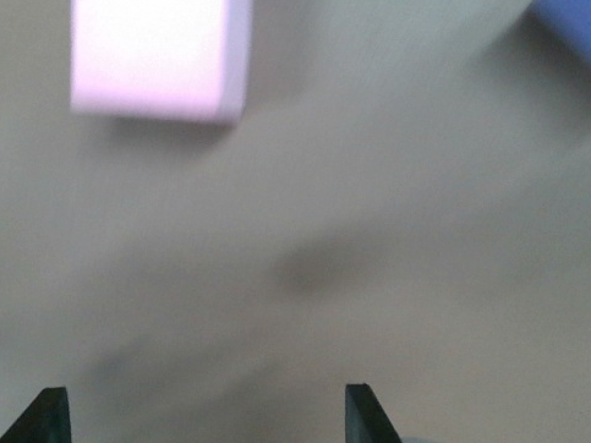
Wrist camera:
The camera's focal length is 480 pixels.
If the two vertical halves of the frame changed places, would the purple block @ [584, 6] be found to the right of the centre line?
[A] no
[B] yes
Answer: [A] no
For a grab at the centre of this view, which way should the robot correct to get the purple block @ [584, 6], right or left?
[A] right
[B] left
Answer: [A] right
